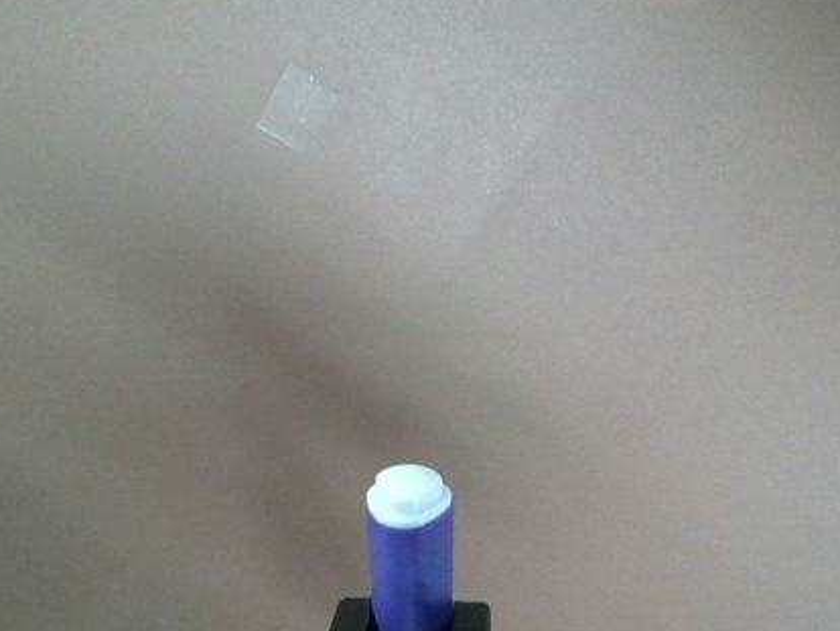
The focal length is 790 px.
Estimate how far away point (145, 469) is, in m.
0.37
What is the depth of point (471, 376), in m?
0.37
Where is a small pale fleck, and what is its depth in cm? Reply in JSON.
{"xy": [295, 104], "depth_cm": 33.5}
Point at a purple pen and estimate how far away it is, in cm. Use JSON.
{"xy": [410, 617], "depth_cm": 14.4}
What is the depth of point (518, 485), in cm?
38.8
